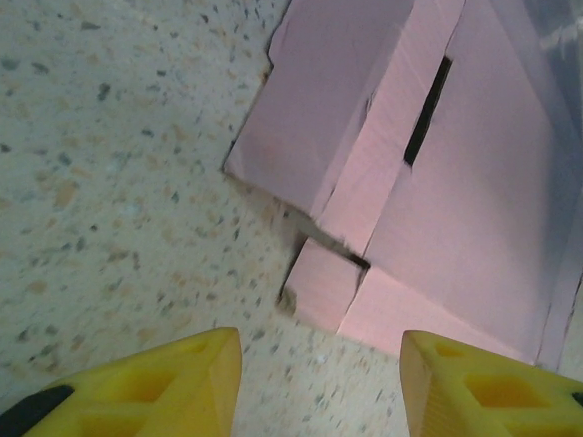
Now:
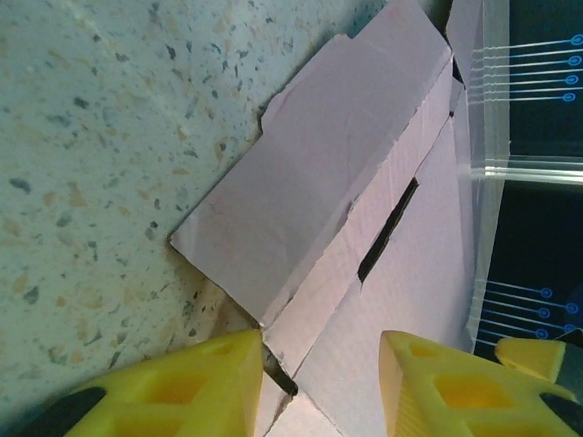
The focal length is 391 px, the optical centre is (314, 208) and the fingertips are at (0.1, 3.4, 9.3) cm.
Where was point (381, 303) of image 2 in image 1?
[441, 181]
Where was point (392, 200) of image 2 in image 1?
[422, 84]
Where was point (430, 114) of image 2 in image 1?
out of view
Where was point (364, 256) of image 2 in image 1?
[407, 142]
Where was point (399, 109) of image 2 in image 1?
out of view
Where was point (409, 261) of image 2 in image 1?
[465, 138]
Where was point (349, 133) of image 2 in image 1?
[353, 38]
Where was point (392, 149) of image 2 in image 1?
[401, 37]
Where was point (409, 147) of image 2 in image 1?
[425, 28]
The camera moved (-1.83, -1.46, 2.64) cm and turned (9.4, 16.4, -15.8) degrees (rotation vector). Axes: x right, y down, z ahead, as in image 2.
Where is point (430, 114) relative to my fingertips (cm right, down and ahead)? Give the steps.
Same point in image 1: out of view, so can't triangulate
Depth by eye ≈ 14.7 cm
Right of the camera = (x - centre x) · depth / focal length = (430 - 314) · 14.7 / 391 = 4.4 cm
Down from the camera = (y - centre y) · depth / focal length = (114 - 208) · 14.7 / 391 = -3.5 cm
From the fingertips = (right, down, depth) - fingertips = (4.4, -3.5, 14.7) - (0.1, 3.4, 9.3) = (4.3, -6.9, 5.4) cm
Is that point where the fingertips would close? no
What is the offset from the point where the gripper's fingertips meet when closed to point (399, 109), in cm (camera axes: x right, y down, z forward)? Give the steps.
Same point in image 1: out of view, so can't triangulate
Depth by eye ≈ 12.8 cm
Right of the camera = (x - centre x) · depth / focal length = (399 - 314) · 12.8 / 391 = 2.8 cm
Down from the camera = (y - centre y) · depth / focal length = (109 - 208) · 12.8 / 391 = -3.2 cm
From the fingertips = (right, down, depth) - fingertips = (2.8, -3.2, 12.8) - (0.1, 3.4, 9.3) = (2.7, -6.6, 3.5) cm
Is that point where the fingertips would close? no
